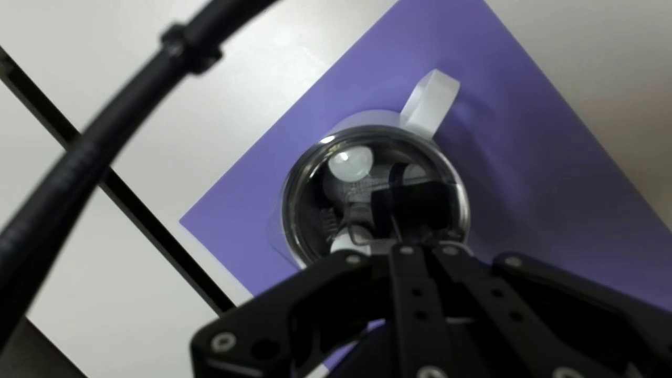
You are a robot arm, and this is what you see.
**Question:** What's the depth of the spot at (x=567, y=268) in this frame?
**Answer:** 26.9 cm

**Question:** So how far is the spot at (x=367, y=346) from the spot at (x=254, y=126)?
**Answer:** 21.0 cm

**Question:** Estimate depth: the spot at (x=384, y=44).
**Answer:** 24.4 cm

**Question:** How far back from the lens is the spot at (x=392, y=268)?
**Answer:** 11.6 cm

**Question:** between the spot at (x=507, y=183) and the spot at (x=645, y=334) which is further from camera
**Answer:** the spot at (x=507, y=183)

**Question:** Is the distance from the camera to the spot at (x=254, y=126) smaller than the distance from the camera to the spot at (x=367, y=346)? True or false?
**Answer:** false

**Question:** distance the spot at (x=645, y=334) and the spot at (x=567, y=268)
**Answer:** 19.9 cm

